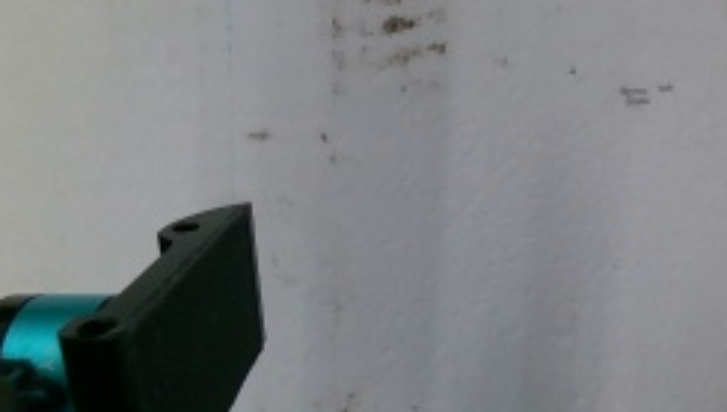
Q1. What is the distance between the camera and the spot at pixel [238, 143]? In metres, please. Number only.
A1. 0.232

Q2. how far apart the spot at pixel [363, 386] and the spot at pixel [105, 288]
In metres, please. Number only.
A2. 0.103

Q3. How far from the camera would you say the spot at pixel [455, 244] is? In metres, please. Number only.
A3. 0.210

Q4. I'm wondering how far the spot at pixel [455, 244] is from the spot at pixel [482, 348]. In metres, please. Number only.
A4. 0.035

